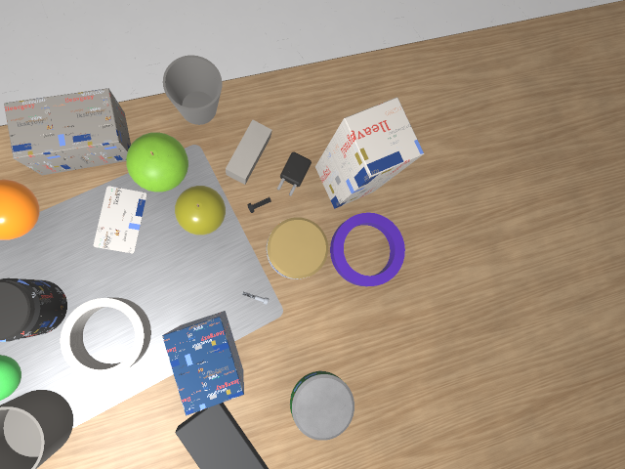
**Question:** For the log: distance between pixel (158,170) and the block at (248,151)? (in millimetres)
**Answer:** 125 mm

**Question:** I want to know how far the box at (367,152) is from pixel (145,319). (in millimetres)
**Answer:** 358 mm

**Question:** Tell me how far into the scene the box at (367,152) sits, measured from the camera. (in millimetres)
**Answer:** 495 mm

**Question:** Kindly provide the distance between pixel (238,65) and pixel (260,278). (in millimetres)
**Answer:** 874 mm

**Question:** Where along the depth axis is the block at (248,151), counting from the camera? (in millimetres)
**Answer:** 644 mm

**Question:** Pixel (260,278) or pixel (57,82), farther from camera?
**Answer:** pixel (57,82)

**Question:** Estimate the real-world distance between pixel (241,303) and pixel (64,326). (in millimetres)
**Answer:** 220 mm

